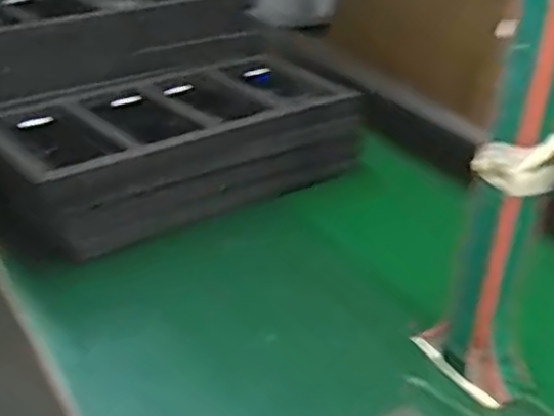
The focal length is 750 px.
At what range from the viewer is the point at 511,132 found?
2.053ft

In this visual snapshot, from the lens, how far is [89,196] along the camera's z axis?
91.9cm

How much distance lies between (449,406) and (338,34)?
951 mm

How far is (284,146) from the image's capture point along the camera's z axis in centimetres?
106.8

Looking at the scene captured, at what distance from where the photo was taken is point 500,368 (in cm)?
71.6

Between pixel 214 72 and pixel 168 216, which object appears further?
pixel 214 72

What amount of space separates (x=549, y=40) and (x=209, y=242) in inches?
18.80

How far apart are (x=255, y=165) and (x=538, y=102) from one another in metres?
0.504

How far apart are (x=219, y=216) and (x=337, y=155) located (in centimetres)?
22.7

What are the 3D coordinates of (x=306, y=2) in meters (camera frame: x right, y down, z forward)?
(0.075, -0.520, 1.910)

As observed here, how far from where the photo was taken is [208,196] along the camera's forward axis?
3.292 ft

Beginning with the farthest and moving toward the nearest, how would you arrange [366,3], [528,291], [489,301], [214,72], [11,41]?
[366,3] > [214,72] > [11,41] > [528,291] > [489,301]

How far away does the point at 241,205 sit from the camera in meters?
1.033

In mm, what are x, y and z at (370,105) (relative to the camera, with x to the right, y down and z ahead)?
(141, -156, 1134)

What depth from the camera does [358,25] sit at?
1.454 m

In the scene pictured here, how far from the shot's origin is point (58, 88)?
1118 millimetres

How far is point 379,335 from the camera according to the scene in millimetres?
832

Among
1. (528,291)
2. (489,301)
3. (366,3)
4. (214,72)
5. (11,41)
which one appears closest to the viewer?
(489,301)

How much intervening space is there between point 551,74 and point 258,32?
965 millimetres

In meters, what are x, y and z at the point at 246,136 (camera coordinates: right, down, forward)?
(-0.041, -0.096, 1.011)

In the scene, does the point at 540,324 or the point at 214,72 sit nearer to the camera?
the point at 540,324

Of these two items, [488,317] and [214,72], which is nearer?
[488,317]

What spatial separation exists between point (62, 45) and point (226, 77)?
0.248 metres
